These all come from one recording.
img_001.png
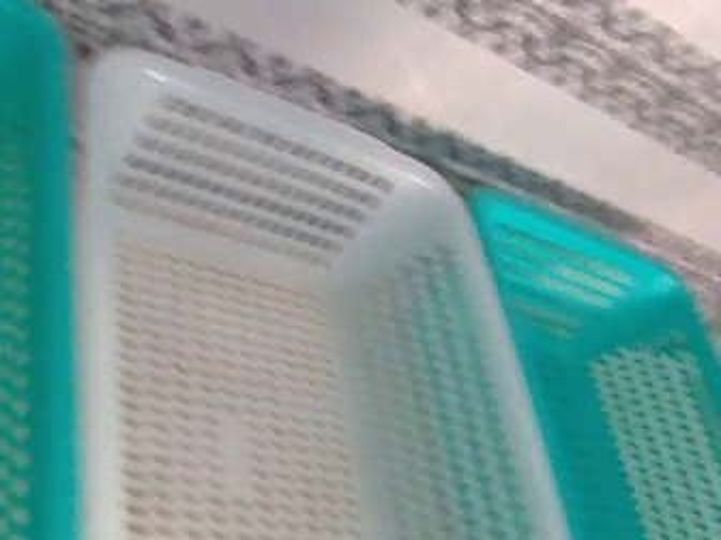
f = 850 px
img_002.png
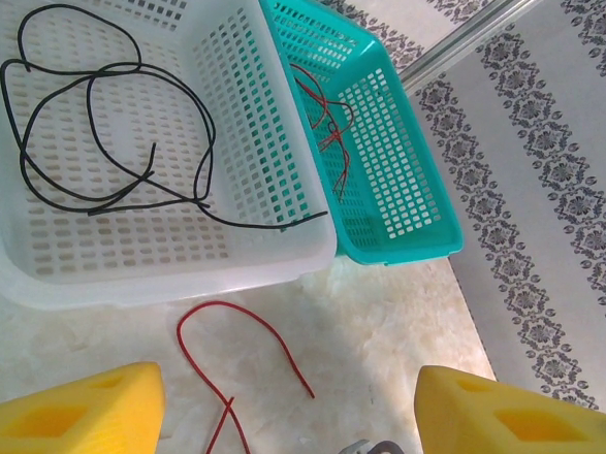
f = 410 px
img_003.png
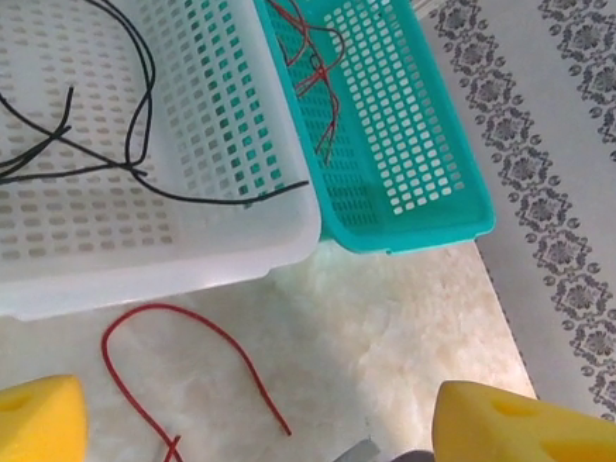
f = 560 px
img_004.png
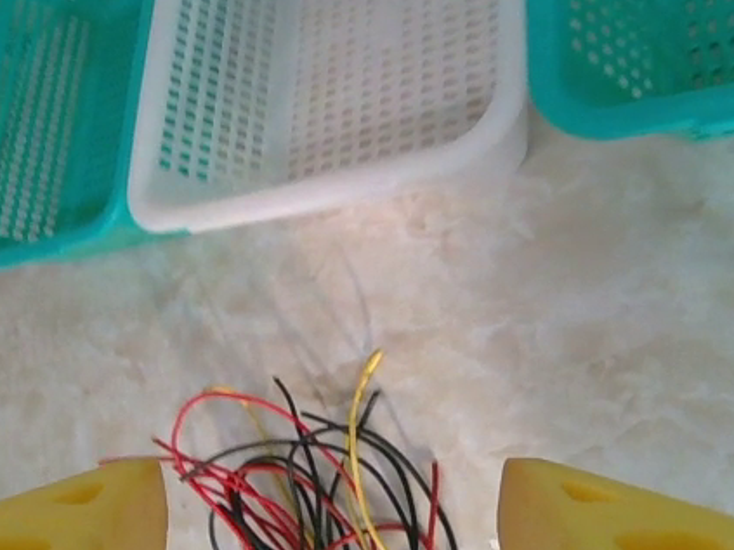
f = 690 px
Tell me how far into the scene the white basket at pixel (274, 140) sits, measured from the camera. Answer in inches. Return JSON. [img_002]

{"result_in": 15.7}

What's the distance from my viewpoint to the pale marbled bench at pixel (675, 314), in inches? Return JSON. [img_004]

{"result_in": 13.1}

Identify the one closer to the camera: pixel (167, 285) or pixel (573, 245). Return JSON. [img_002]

{"result": "pixel (167, 285)"}

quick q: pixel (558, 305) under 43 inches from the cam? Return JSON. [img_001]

{"result": true}

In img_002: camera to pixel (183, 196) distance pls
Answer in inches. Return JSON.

{"result_in": 15.2}

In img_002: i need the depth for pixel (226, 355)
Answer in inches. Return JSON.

{"result_in": 14.3}

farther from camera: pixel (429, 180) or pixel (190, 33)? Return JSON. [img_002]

{"result": "pixel (429, 180)"}

